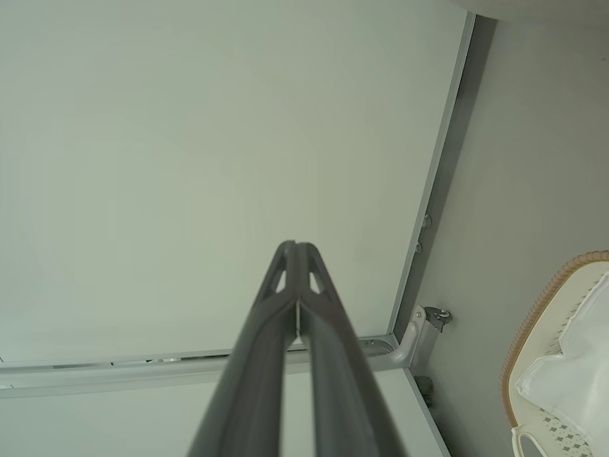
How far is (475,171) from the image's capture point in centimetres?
72.8

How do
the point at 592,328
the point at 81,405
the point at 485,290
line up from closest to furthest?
the point at 592,328
the point at 485,290
the point at 81,405

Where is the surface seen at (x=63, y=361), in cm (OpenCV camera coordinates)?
(-71.5, 39.8, 91.3)

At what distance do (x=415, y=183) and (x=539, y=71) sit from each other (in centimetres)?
30.8

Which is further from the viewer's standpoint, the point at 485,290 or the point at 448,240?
the point at 448,240

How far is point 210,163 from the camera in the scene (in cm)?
68.4

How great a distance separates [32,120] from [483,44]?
3.005 ft

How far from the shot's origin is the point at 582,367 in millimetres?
432

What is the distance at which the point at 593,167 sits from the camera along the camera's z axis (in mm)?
479

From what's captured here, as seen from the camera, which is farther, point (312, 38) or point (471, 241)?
point (471, 241)

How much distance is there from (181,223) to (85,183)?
214 millimetres

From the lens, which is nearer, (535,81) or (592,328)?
(592,328)

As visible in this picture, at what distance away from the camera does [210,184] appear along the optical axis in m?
0.707

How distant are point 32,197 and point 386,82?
2.557 ft

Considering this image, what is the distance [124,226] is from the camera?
2.362ft

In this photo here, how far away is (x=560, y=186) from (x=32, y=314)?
120.0 cm

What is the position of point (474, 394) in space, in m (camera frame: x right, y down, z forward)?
(0.391, 0.381, 0.763)

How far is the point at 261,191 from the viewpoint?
73.4cm

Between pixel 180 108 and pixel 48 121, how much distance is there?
0.254 meters

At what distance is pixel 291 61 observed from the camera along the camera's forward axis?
609 millimetres

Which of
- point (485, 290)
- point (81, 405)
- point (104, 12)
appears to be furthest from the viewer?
point (81, 405)

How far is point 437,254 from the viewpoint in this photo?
0.889 metres

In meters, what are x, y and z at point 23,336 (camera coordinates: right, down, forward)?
(-0.779, 0.302, 0.839)
